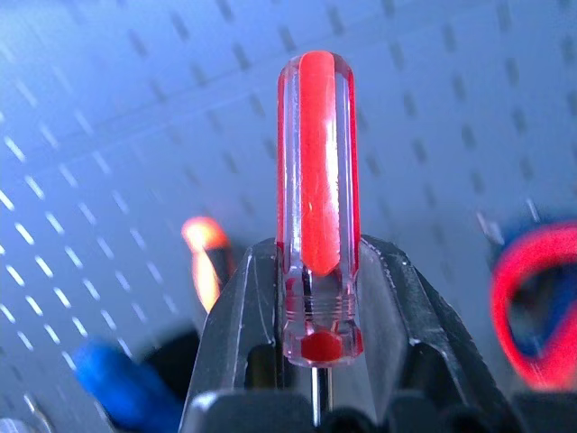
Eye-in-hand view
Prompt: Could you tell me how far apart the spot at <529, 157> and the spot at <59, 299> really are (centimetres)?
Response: 30.1

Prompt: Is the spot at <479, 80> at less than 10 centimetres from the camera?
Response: Nope.

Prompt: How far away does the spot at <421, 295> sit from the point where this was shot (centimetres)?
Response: 7.1

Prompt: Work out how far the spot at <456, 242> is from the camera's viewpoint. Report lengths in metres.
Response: 0.198

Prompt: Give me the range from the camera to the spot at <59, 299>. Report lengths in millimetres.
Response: 242

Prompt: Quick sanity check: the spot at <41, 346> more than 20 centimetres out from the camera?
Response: Yep.

